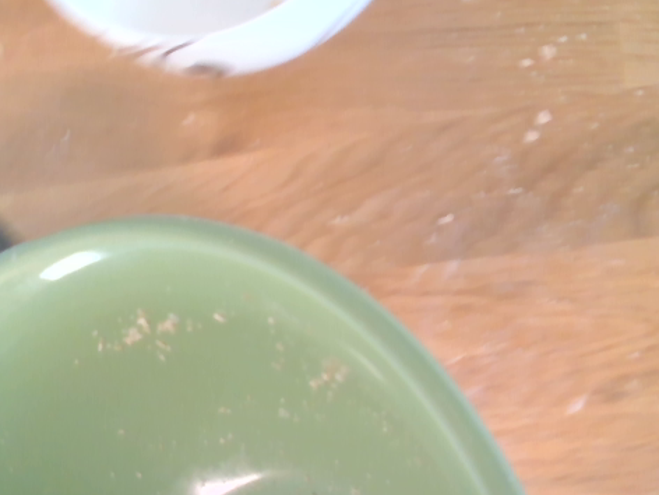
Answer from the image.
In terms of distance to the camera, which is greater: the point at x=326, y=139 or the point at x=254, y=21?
the point at x=326, y=139
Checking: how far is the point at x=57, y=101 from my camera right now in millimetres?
The depth is 338mm.
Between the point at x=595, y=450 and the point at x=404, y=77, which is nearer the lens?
The point at x=595, y=450 sits closer.
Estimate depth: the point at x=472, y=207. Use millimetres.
283mm or so.
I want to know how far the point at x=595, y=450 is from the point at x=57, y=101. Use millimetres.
That's roughly 237mm.
